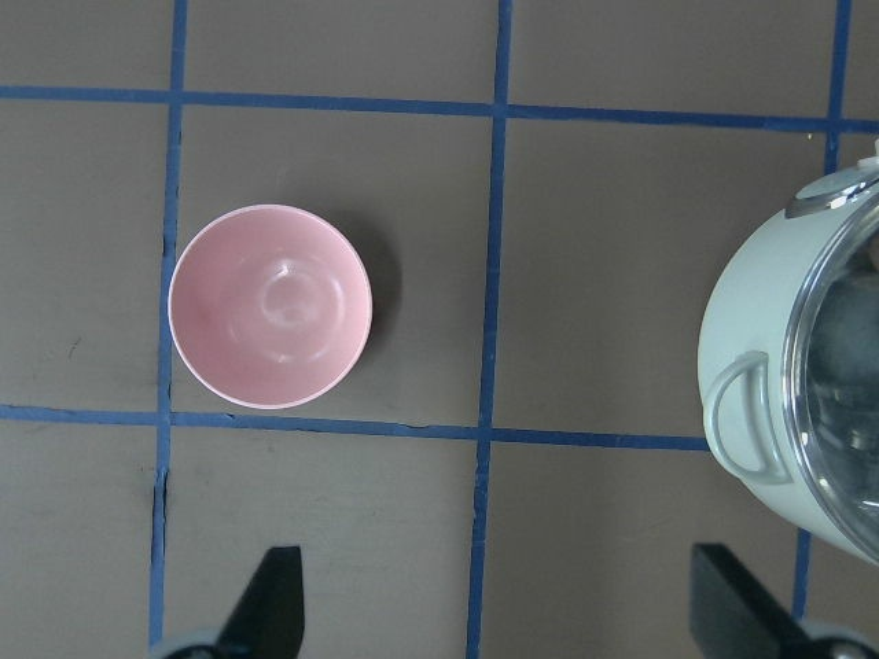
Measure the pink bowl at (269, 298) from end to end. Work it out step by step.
True size: about 13.4 cm
Opposite edges: (270, 205), (270, 408)
Size in pixels = 408 - 205 = 203 px
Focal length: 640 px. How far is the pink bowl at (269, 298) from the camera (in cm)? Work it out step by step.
Distance = focal length * true size / size in pixels = 640 * 13.4 / 203 = 42.2 cm
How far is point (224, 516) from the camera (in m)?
0.48
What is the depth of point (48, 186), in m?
0.47
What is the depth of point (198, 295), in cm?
44.0
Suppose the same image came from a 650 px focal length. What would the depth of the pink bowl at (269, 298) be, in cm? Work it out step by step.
Distance = focal length * true size / size in pixels = 650 * 13.4 / 203 = 42.9 cm
